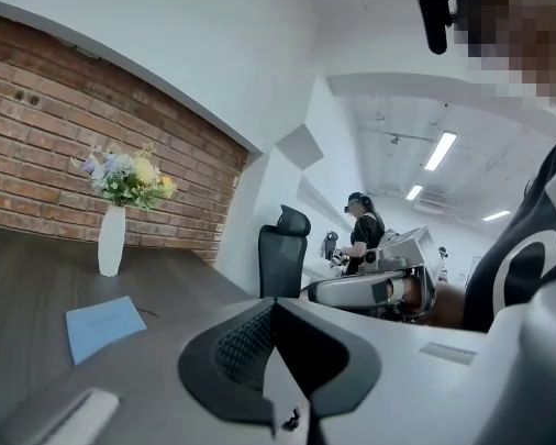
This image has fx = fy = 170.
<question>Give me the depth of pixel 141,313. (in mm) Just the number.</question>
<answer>292</answer>
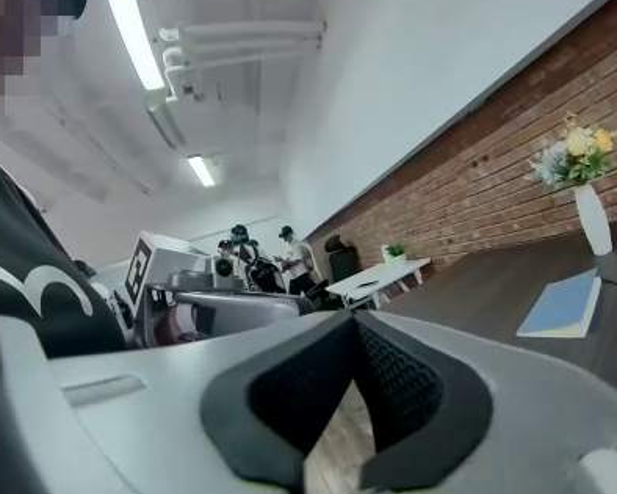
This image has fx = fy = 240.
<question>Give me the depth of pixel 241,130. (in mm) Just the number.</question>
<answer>3102</answer>
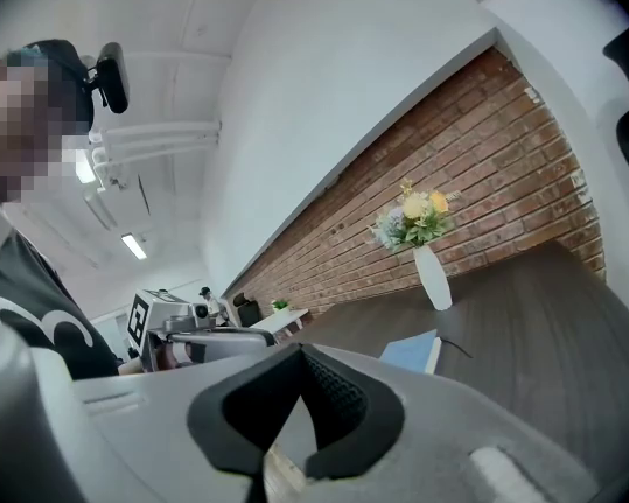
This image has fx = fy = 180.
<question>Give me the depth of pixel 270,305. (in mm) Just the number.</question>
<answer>2095</answer>
